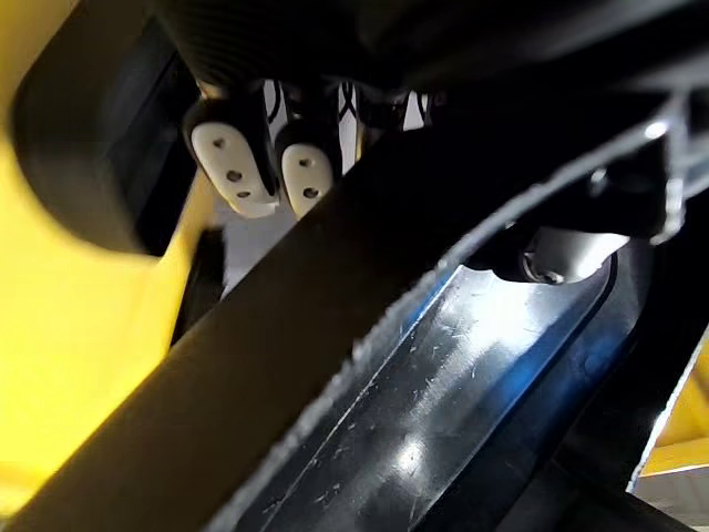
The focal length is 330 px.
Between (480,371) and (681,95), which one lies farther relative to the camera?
(480,371)

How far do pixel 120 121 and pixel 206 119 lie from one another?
15.0 cm

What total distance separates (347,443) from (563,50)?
0.447 ft

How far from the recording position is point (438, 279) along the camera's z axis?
0.175 ft

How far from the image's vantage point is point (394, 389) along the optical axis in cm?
13.6

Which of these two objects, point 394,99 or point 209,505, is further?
point 394,99

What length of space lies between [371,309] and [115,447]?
0.142 ft

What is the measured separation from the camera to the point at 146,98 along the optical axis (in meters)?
0.21

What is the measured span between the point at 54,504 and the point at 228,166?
8.2 cm

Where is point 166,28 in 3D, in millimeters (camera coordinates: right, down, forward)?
(-37, -45, 62)

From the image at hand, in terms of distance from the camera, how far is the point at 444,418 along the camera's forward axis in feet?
0.50

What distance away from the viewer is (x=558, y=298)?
181 mm

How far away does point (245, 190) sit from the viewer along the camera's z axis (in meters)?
0.11

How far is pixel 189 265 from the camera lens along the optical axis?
0.46 metres

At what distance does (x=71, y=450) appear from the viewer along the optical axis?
0.788ft

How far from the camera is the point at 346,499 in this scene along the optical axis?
14.0 cm

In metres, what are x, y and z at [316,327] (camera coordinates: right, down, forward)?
(-0.008, 0.008, 0.053)

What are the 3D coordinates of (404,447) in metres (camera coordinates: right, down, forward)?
(0.018, 0.079, 0.154)

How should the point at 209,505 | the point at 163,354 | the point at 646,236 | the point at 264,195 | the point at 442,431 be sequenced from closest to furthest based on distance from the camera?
1. the point at 209,505
2. the point at 646,236
3. the point at 264,195
4. the point at 442,431
5. the point at 163,354

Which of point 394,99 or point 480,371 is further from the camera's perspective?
point 480,371

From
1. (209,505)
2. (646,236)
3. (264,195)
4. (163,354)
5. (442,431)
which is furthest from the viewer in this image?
(163,354)

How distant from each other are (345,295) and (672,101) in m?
0.06
